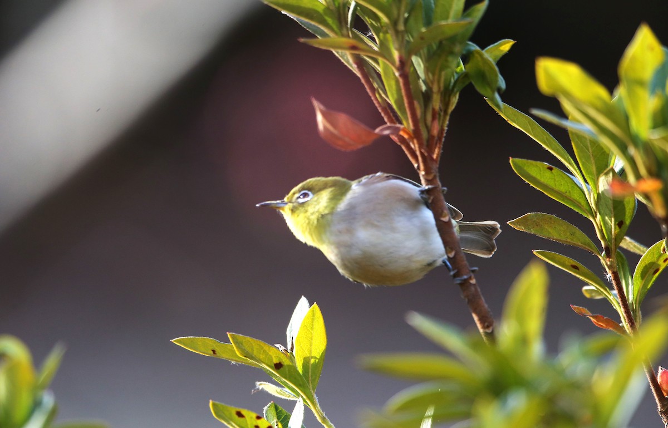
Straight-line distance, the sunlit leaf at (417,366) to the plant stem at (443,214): 11 centimetres.
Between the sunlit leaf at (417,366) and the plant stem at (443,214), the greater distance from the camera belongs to the plant stem.
